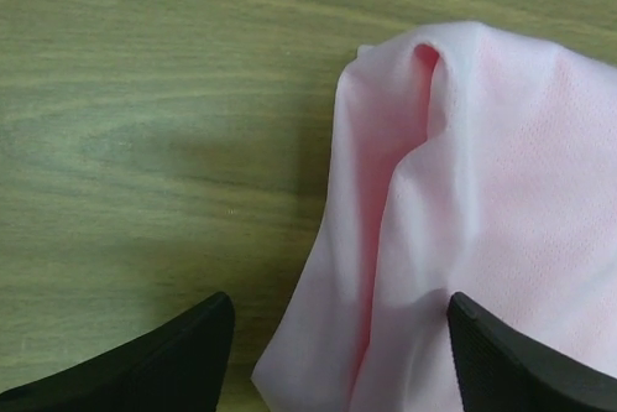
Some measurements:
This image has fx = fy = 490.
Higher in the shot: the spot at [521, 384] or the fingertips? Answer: the fingertips
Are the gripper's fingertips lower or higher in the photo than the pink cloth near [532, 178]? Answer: lower
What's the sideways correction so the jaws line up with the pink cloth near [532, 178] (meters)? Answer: 0.058 to the right
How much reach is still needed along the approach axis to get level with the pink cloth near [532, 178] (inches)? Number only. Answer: 1.0
